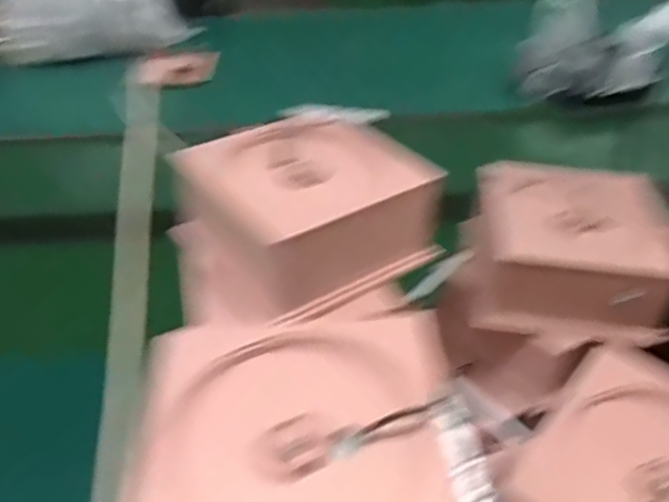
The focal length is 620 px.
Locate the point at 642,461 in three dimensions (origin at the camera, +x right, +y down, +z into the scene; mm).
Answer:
(134, 92, 276)

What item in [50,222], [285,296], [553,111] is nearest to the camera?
[285,296]

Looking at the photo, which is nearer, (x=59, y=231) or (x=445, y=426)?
(x=445, y=426)

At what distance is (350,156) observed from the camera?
1.158 ft

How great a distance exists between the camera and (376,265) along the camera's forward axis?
1.107ft

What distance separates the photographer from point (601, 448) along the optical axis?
283mm

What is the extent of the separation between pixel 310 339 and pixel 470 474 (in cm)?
8.0

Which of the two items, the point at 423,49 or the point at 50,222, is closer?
the point at 50,222

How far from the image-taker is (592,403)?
296 mm

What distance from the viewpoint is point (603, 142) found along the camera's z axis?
87.1 cm

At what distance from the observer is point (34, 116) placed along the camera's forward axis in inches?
36.54

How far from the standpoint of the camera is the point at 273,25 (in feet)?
3.402

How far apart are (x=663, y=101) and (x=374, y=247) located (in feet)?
2.178

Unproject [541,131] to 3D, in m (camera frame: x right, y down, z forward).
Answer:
(0.286, -0.165, 0.872)

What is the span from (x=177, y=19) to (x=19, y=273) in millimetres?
531

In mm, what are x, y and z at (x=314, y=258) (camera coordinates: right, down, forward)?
(-10, 4, 306)

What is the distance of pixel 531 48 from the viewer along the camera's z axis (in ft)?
2.797

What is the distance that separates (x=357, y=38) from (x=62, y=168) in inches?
19.36

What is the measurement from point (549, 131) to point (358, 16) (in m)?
0.343

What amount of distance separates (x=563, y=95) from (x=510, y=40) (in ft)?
0.354

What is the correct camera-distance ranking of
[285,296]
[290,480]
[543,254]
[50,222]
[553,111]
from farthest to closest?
[553,111]
[50,222]
[543,254]
[285,296]
[290,480]

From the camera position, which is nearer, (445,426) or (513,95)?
(445,426)

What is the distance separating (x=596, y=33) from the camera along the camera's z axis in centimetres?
84.1
